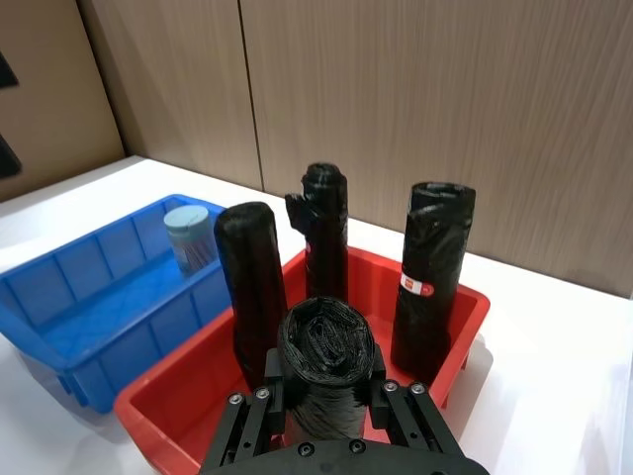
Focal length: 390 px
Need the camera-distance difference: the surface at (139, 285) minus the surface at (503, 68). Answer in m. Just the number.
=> 0.081
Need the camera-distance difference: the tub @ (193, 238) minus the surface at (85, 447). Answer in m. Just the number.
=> 0.125
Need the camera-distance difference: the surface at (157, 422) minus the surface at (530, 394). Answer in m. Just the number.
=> -0.045
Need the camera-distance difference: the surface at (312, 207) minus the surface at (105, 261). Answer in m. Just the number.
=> -0.122
